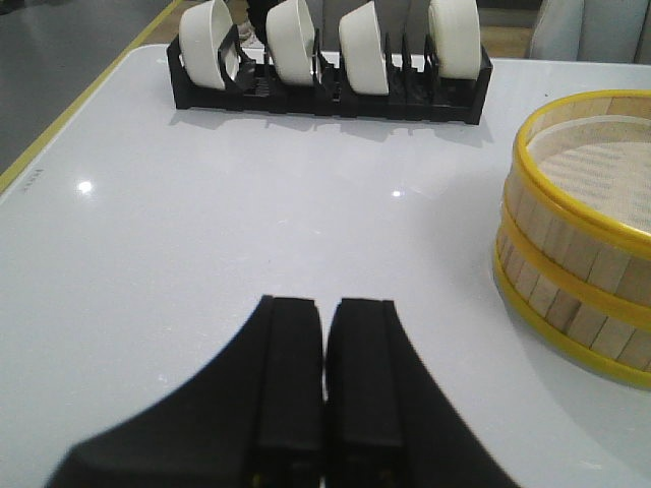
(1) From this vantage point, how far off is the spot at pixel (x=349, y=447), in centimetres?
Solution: 7.3 centimetres
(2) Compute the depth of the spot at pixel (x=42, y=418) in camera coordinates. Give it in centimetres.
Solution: 33.3 centimetres
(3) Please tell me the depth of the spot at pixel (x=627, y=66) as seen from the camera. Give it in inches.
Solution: 32.5 inches
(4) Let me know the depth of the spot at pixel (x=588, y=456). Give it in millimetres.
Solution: 324 millimetres
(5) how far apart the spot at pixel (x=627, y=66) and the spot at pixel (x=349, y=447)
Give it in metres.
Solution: 0.944 metres
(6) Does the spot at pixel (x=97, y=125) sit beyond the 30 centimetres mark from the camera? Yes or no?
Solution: yes
